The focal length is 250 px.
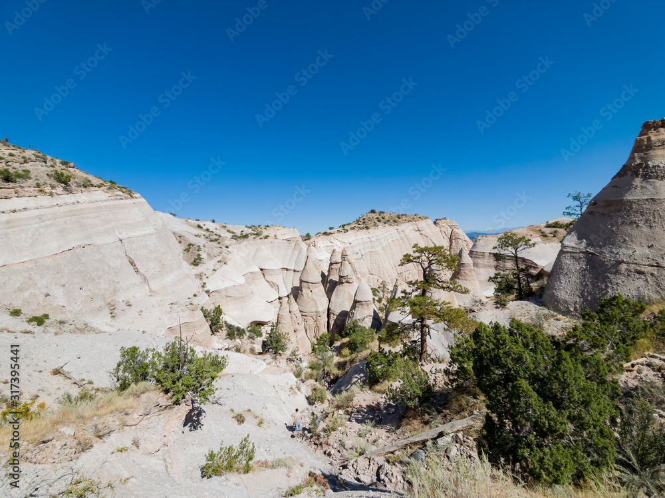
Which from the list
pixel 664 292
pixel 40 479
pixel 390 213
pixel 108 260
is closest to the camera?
pixel 40 479

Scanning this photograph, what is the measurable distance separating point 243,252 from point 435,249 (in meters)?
23.3

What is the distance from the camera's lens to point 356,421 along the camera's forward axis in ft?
29.2

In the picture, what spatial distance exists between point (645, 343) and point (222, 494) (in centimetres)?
1200

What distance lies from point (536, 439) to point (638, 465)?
1.37m

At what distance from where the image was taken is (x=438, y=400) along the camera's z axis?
8.08 metres

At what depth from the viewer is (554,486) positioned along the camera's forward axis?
3748mm

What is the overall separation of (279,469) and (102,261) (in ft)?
46.9

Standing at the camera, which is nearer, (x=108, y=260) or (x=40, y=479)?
(x=40, y=479)

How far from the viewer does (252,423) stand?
9.18 m

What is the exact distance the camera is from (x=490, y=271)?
1073 inches

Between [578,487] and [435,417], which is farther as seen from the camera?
[435,417]

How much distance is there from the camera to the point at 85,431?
5043 mm

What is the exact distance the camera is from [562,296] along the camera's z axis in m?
13.0

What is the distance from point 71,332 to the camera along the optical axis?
10.9 meters

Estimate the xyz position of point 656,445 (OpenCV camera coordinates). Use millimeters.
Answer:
(5187, 3150, 3928)

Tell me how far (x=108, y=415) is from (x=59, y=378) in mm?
4632

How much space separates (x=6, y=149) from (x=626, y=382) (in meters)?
28.7

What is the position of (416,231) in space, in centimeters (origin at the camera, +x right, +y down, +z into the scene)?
(1502, -309, 4384)

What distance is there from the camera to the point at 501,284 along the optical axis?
65.3 ft

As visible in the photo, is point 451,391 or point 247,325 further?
point 247,325

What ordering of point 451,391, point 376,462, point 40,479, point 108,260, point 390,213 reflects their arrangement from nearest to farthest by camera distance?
1. point 40,479
2. point 376,462
3. point 451,391
4. point 108,260
5. point 390,213

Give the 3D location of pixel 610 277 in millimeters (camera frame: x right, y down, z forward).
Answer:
(13060, 1345, 11547)
